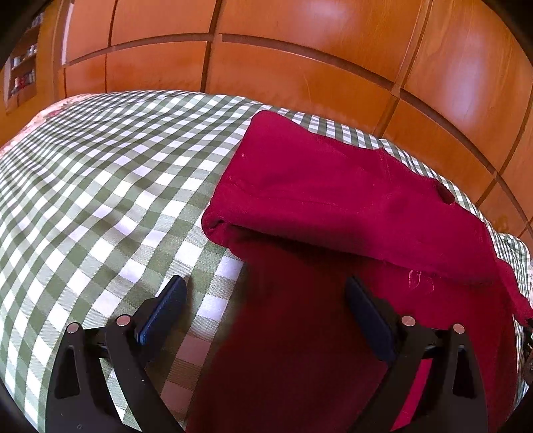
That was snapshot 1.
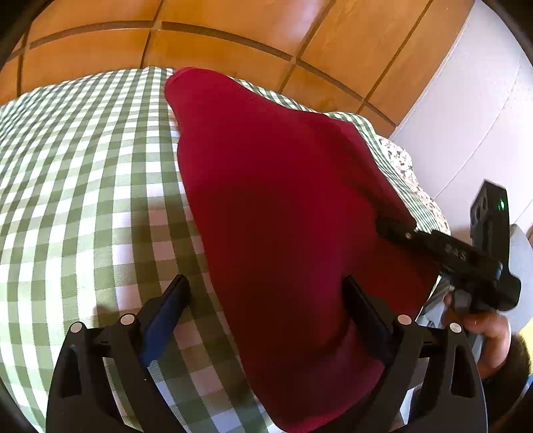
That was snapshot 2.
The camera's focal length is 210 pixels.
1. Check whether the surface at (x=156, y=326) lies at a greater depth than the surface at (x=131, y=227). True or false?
false
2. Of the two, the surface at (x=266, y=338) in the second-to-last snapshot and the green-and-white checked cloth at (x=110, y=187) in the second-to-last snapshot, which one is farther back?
the green-and-white checked cloth at (x=110, y=187) in the second-to-last snapshot
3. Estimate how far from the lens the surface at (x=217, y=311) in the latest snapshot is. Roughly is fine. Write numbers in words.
twelve centimetres
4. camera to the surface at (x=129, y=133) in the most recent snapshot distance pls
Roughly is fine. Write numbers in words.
eighteen centimetres
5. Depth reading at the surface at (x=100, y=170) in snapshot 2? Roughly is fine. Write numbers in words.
fourteen centimetres
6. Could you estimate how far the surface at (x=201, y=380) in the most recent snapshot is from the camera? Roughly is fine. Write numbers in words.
nine centimetres
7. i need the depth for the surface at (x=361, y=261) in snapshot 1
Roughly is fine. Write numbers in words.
thirteen centimetres
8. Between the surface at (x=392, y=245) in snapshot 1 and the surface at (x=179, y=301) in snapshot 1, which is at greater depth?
the surface at (x=392, y=245) in snapshot 1
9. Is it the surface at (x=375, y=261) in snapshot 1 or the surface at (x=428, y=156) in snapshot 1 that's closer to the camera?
the surface at (x=375, y=261) in snapshot 1
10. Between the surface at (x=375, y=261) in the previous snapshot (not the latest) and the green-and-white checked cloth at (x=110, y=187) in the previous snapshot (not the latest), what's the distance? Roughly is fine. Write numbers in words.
twenty-two centimetres
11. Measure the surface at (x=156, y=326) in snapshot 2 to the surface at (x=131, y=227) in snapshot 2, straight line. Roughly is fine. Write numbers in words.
eight centimetres
